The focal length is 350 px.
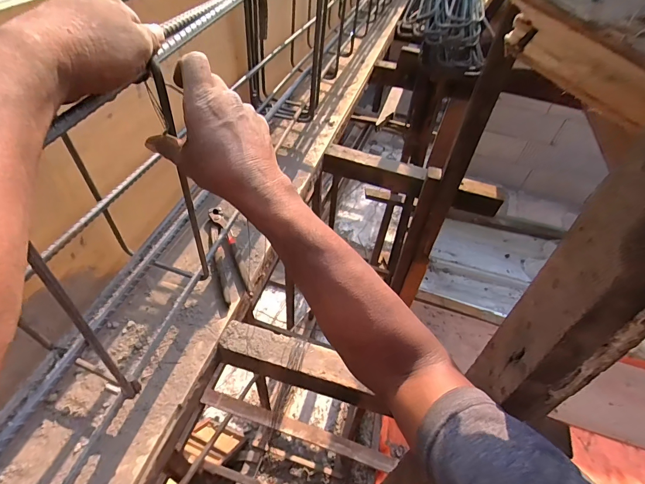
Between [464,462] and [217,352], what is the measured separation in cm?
41.0

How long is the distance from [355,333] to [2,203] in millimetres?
267

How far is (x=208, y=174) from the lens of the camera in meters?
0.306

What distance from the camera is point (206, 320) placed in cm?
56.2

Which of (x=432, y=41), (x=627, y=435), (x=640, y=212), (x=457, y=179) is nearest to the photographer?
(x=640, y=212)

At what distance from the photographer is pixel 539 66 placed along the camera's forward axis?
0.271m

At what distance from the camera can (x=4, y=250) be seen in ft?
0.495

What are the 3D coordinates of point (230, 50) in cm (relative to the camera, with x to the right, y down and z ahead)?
(-19.3, -40.0, 73.3)

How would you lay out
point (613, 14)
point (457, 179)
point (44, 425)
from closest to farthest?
point (613, 14) → point (44, 425) → point (457, 179)

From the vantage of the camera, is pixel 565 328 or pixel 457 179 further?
pixel 457 179

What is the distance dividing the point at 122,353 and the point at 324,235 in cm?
38.9

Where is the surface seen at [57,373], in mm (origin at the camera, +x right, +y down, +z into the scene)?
(-234, 116, 310)

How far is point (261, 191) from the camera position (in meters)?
0.304

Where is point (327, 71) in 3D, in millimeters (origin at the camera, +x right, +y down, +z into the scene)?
(14, -491, 1007)

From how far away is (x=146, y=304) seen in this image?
57.3cm

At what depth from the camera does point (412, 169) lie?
2.813 feet

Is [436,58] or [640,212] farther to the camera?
[436,58]

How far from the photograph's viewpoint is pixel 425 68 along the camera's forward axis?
1.120 m

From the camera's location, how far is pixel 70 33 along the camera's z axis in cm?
21.3

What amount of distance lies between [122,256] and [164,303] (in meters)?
0.101

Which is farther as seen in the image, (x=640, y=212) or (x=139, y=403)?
(x=139, y=403)

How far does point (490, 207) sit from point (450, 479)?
28.90 inches
